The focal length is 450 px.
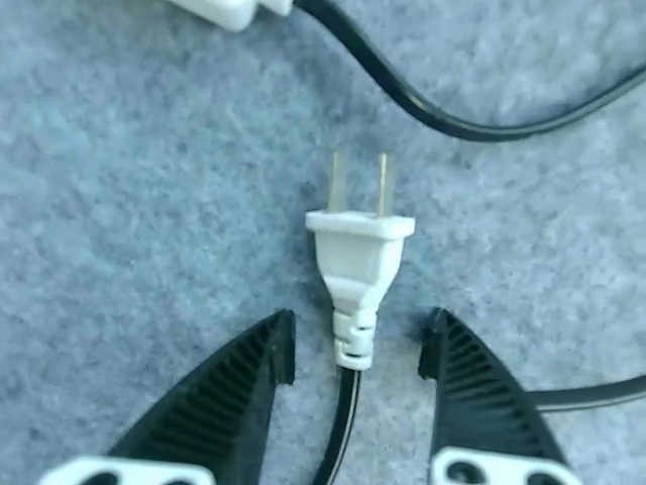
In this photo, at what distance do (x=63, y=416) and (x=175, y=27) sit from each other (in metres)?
0.105

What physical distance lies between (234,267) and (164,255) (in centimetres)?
1.8

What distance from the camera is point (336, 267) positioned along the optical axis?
0.117 meters

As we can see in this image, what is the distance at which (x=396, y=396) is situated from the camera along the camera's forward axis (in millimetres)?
130

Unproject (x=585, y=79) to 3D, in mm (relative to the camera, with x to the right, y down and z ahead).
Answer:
(68, -44, 123)

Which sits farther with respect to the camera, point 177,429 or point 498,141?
point 498,141

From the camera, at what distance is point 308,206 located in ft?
0.397

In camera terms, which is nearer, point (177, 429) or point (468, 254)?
point (177, 429)

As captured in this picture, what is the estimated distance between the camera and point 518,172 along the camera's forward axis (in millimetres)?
124

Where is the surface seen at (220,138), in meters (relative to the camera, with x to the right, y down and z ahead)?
(-0.029, -0.027, 0.116)

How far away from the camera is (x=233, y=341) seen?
10.8cm

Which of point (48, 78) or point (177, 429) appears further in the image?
point (48, 78)

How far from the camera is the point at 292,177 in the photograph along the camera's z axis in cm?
11.9

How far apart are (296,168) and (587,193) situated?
3.16 inches

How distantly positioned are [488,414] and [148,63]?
0.111 meters

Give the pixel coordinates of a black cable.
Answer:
(424, 106)

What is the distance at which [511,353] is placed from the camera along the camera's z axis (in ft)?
0.426

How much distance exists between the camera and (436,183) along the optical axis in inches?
4.83
